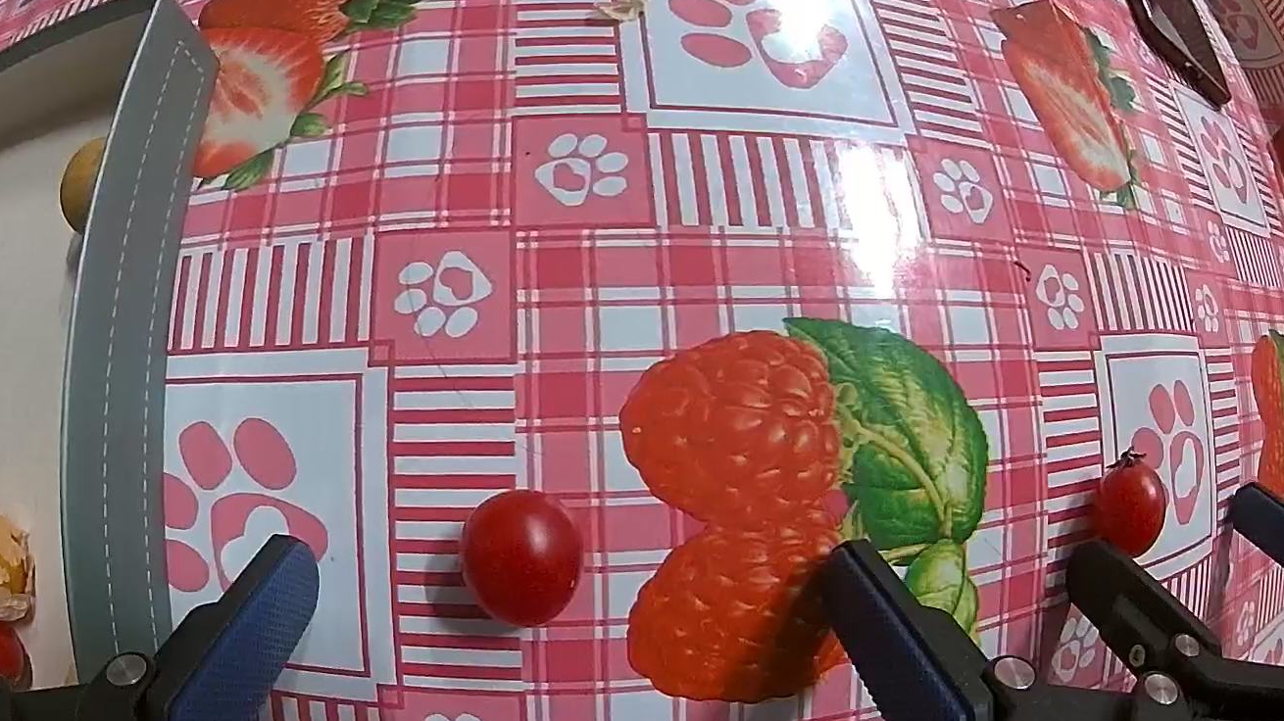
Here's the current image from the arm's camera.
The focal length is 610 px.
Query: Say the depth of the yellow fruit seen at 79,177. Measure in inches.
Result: I'd say 3.9 in.
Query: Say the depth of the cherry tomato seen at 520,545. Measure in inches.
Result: I'd say 3.7 in.
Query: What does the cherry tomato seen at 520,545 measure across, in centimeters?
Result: Roughly 2.0 cm.
